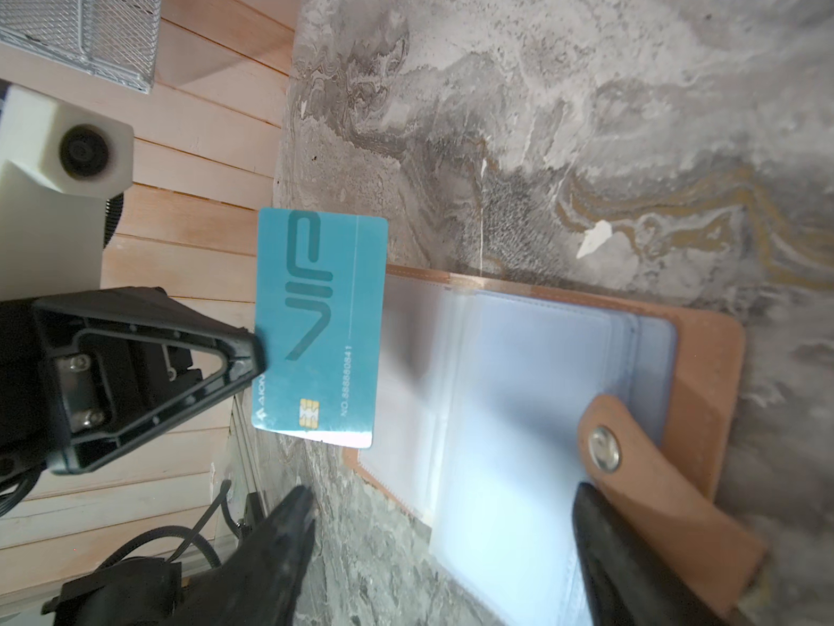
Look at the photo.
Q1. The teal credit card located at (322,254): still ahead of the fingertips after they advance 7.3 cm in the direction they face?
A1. No

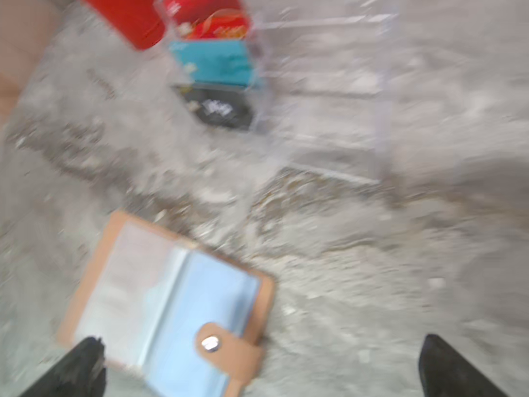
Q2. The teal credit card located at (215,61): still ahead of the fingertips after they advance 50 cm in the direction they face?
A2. No

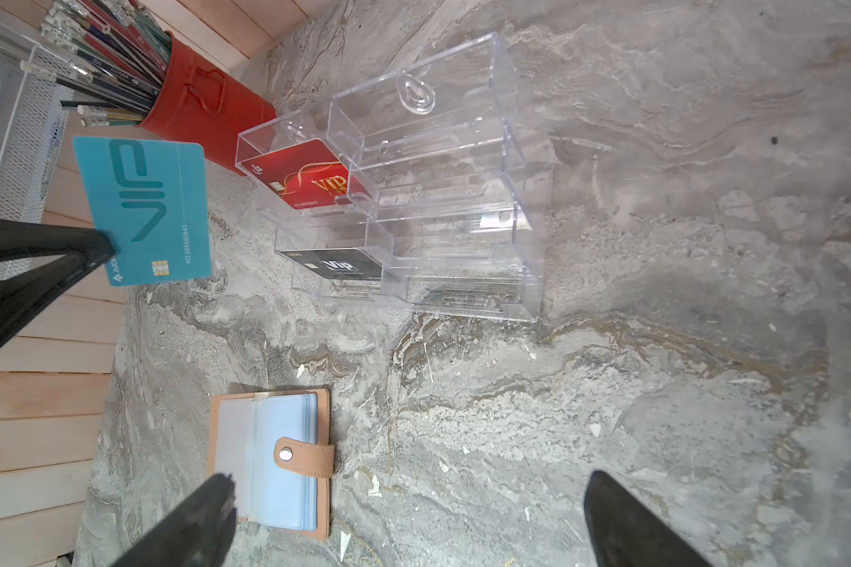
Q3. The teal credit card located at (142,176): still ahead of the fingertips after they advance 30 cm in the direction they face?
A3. No

